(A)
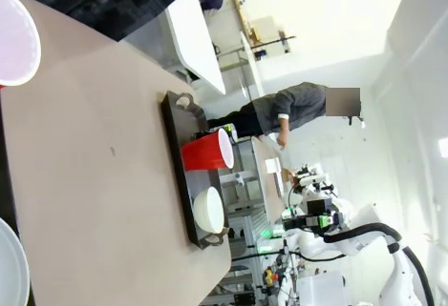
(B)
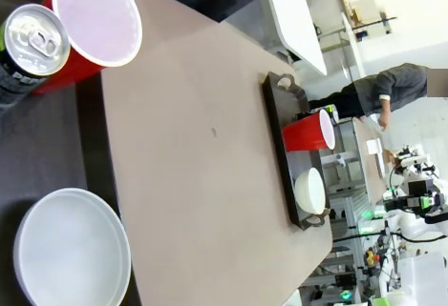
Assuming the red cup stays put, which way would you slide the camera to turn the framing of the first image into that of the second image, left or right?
left
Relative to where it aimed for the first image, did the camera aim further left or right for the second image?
left
